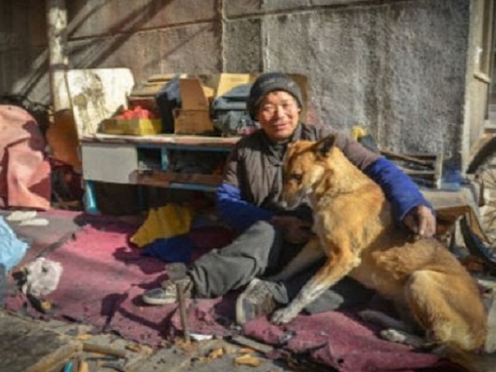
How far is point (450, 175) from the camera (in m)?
4.379
